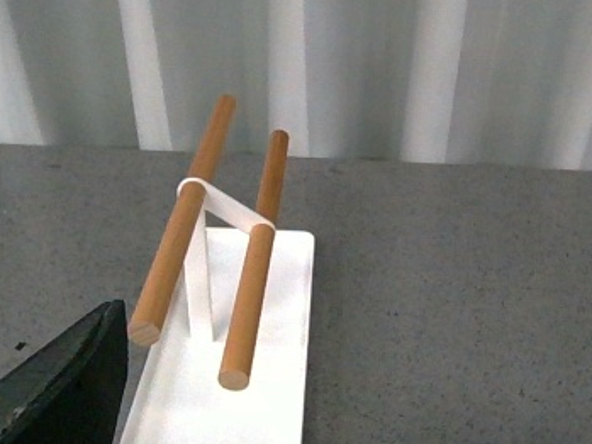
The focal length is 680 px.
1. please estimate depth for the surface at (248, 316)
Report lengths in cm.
~35.9 cm.
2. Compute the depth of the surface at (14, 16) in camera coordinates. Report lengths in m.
~0.645 m.
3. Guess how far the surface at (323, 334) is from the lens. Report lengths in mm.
~502 mm.
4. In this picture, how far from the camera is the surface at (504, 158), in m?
~0.727 m.
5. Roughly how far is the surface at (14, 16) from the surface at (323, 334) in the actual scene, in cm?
~42.4 cm.
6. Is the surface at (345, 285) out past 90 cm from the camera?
No.
